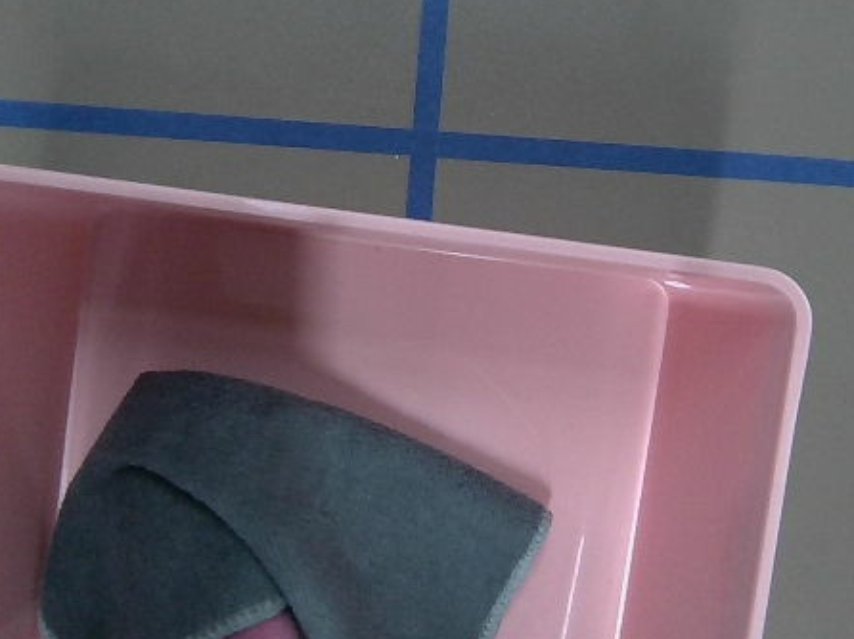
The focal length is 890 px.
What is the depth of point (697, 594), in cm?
28.1
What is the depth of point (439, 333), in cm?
33.7
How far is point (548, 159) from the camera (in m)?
0.34
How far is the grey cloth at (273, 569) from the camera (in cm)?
33.4
